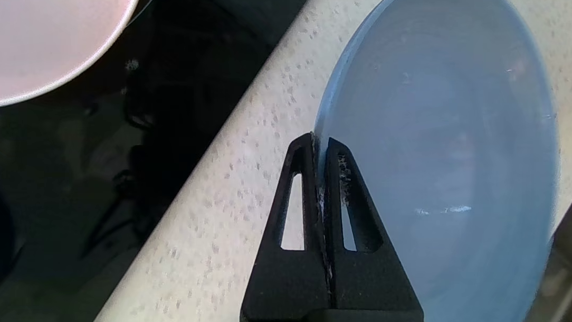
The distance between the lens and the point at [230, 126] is 19.2 cm.
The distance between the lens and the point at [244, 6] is 18.7 cm.
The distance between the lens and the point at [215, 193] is 19.2 cm.
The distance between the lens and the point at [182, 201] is 18.8 cm.
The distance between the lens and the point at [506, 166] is 22.3 cm.
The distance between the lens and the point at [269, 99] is 19.6 cm.
